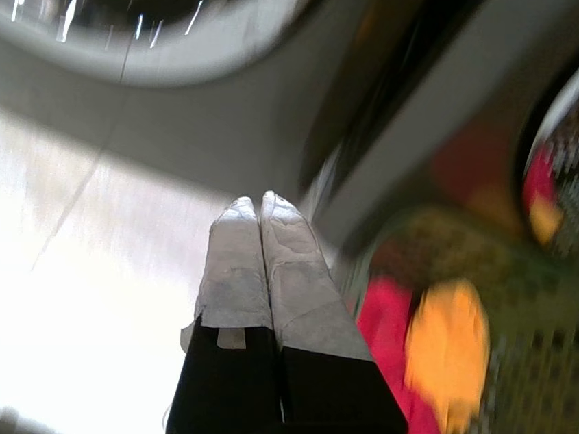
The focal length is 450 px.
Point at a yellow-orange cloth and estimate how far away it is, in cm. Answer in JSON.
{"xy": [447, 337], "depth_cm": 60.1}
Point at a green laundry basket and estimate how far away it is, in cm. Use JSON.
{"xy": [550, 396], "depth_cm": 49.4}
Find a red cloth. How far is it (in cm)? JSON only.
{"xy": [382, 320], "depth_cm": 62.4}
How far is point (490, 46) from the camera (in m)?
0.318
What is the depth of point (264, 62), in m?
0.444
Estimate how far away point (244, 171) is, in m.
0.666
